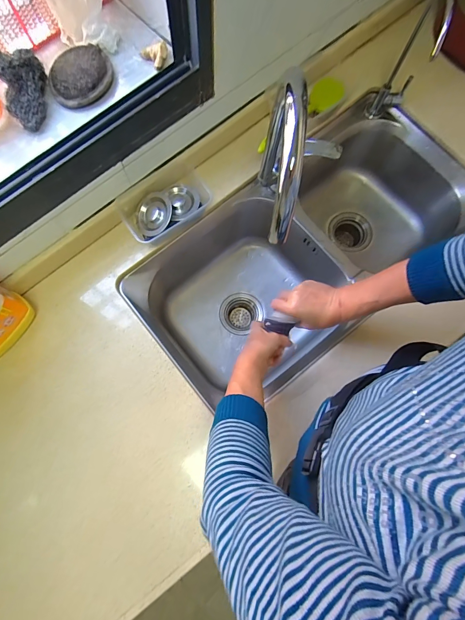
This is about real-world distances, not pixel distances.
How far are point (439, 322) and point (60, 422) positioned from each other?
0.733 m

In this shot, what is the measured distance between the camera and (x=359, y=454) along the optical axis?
0.228m

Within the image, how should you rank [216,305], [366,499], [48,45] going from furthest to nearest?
[216,305] → [48,45] → [366,499]

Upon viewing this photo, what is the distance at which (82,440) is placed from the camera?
0.564 metres

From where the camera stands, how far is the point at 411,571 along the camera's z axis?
15.8 cm

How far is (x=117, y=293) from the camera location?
624 millimetres

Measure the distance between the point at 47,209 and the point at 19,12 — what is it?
338 millimetres

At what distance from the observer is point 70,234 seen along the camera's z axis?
23.48 inches

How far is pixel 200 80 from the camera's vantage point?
543 millimetres

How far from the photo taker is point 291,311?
56.7 cm

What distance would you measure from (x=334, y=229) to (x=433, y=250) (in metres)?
0.484

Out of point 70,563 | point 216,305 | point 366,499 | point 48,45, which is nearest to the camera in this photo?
point 366,499

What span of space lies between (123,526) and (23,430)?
260mm

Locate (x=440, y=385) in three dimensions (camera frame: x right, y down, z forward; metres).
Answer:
(0.152, 0.057, 0.251)

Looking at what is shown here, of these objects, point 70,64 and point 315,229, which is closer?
point 70,64

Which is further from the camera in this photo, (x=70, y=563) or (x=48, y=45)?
(x=48, y=45)

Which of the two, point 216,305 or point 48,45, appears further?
point 216,305

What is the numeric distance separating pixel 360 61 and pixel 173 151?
522 mm

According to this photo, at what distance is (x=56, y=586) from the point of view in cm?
51.3

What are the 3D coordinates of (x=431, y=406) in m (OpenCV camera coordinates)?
(0.136, 0.068, 0.234)

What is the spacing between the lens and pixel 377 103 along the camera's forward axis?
0.754 m

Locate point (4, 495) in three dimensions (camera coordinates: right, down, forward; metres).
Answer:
(-0.432, 0.350, 0.550)

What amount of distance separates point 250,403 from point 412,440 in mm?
226
